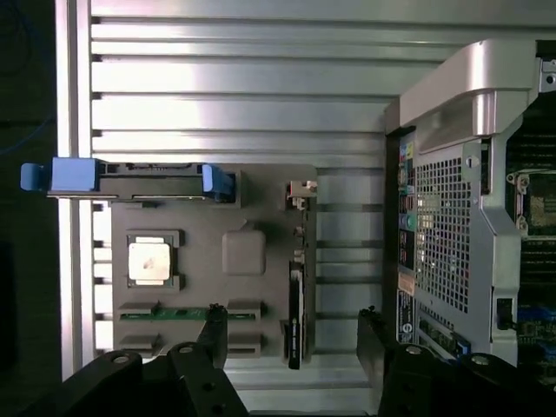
Not the pixel distance, the real one: how far is the spot at <77, 277> from the spot at <42, 357>, in centimetres?
112.2 cm
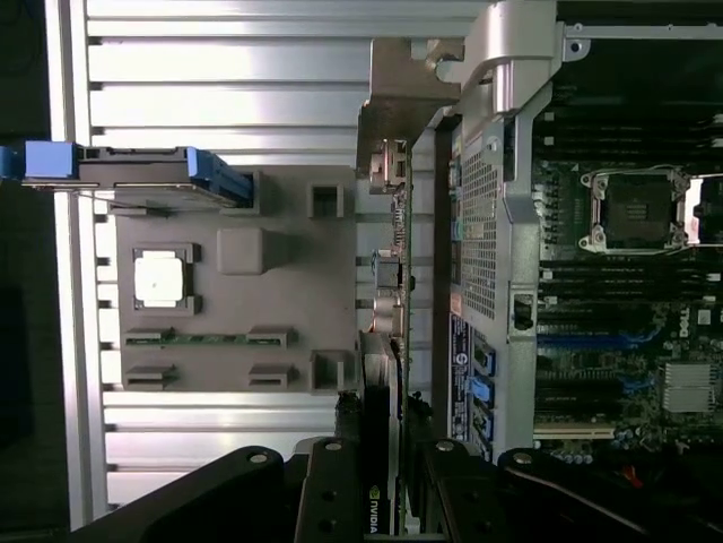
Not the pixel distance, the real one: how far is the spot at <184, 399> from the spot at <275, 408>, in centimetres?
8.7 cm
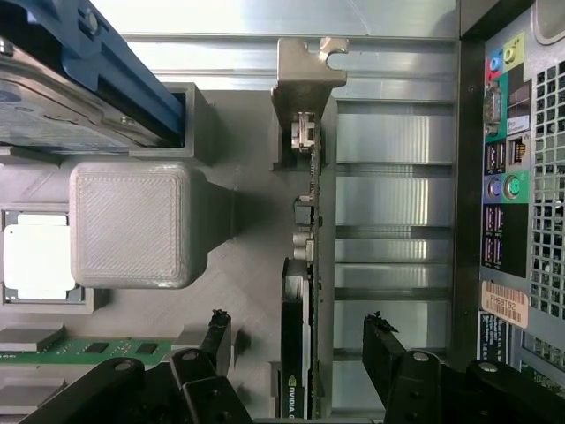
Not the pixel distance, the real one: how far is the spot at <470, 195> from the spot at <278, 98>, in centimetres?
15.1 cm
